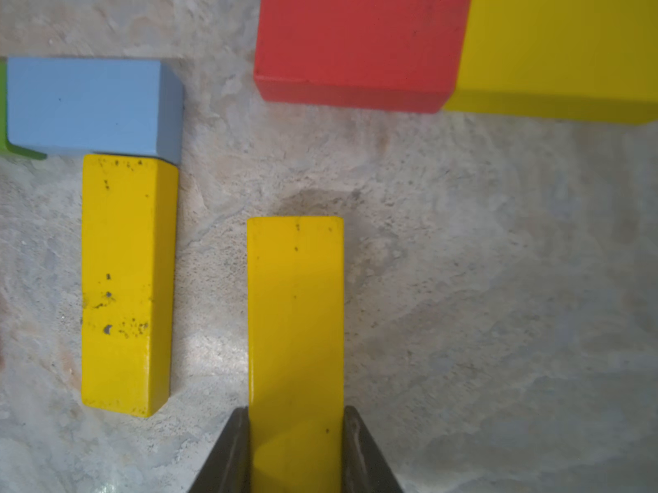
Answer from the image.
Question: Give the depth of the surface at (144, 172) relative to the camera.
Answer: Approximately 9.0 centimeters

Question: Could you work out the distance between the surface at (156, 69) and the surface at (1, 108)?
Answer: Approximately 6.4 centimeters

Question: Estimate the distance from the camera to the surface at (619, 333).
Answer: Approximately 10.5 centimeters

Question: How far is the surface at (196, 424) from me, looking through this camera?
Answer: Approximately 10.8 centimeters

